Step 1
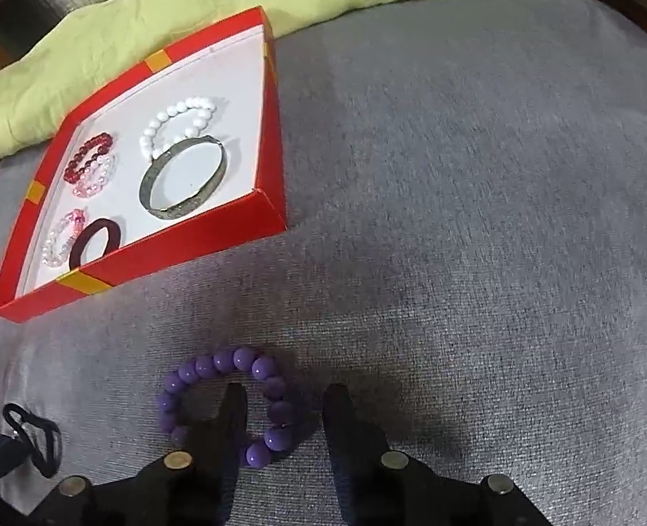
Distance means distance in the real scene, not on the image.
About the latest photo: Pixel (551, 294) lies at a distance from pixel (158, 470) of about 146 millimetres.
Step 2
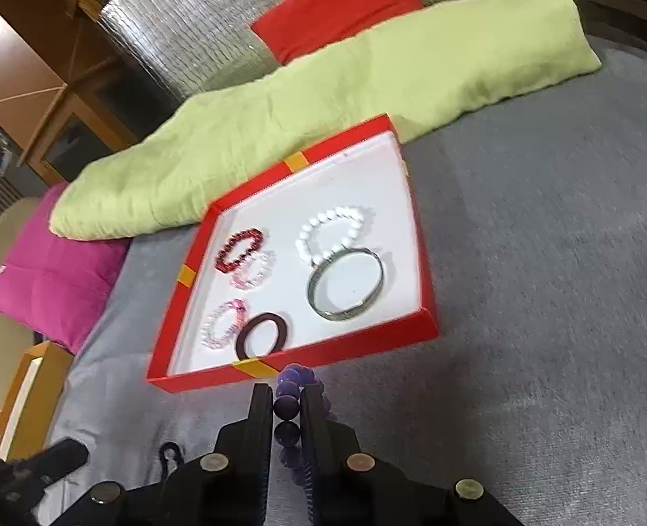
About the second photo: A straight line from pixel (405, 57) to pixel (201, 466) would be 439 millimetres long.
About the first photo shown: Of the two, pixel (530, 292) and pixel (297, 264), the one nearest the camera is pixel (530, 292).
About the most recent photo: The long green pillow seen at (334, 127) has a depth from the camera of 402 millimetres.
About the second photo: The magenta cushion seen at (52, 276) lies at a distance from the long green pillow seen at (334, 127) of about 569 millimetres.
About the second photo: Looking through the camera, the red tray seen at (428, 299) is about 194 millimetres away.
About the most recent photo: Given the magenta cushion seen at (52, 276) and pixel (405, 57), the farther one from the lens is the magenta cushion seen at (52, 276).
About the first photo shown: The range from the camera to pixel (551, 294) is 120 millimetres.
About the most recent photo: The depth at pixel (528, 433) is 136 millimetres.
